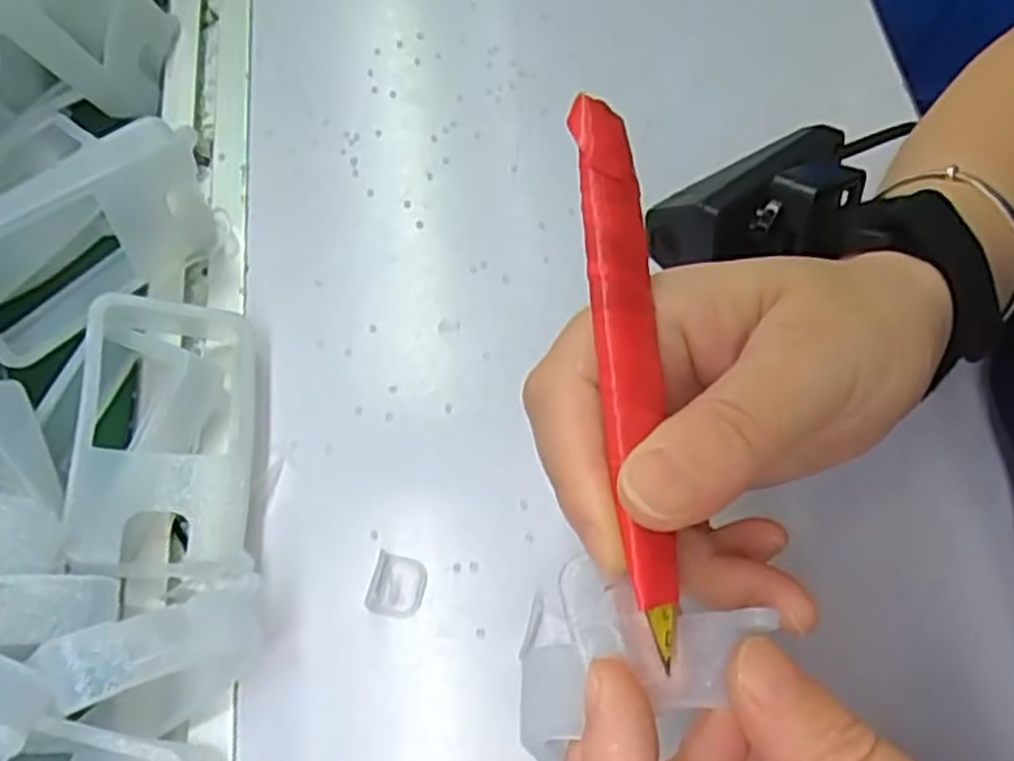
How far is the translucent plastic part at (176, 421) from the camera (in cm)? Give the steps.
Edge pixels: (163, 301), (154, 579)
True size across the line of sight ≈ 9.8 cm
Size in the image = sqrt((163 - 154)^2 + (579 - 301)^2) = 278 px
Focal length ≈ 780 px
Depth = focal length * true size / size in the image = 780 * 9.8 / 278 = 27.5 cm
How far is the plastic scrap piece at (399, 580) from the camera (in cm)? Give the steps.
Edge pixels: (405, 557), (387, 617)
True size across the line of sight ≈ 2.1 cm
Size in the image = sqrt((405 - 387)^2 + (617 - 557)^2) = 63 px
Depth = focal length * true size / size in the image = 780 * 2.1 / 63 = 26.0 cm
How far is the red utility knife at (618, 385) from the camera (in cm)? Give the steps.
Edge pixels: (597, 97), (666, 673)
True size across the line of sight ≈ 11.9 cm
Size in the image = sqrt((666 - 597)^2 + (673 - 97)^2) = 580 px
Depth = focal length * true size / size in the image = 780 * 11.9 / 580 = 16.0 cm
